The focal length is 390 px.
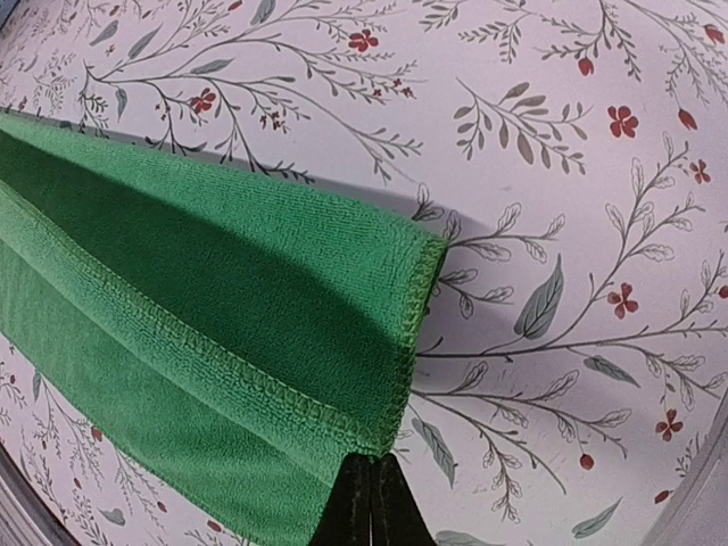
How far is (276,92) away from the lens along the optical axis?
174 millimetres

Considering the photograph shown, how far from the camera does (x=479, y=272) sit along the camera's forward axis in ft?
0.48

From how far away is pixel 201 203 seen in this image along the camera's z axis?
0.17m

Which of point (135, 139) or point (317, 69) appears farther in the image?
point (135, 139)

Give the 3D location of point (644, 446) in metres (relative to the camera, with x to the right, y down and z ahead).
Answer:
(0.120, 0.076, 0.125)

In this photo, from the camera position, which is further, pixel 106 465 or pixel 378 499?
pixel 106 465

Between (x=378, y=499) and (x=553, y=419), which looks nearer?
(x=378, y=499)

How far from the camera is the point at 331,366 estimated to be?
0.489ft

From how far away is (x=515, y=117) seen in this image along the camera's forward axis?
0.15 meters

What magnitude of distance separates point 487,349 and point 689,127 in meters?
0.14

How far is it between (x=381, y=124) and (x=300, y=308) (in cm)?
8.6

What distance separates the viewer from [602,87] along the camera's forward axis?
0.14m

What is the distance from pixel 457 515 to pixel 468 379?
0.06m

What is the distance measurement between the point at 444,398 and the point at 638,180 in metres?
0.12

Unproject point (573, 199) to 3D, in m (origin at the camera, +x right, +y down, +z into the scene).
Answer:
(0.085, -0.029, 0.141)

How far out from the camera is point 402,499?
6.9cm

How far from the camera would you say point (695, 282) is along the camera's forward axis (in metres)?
0.13
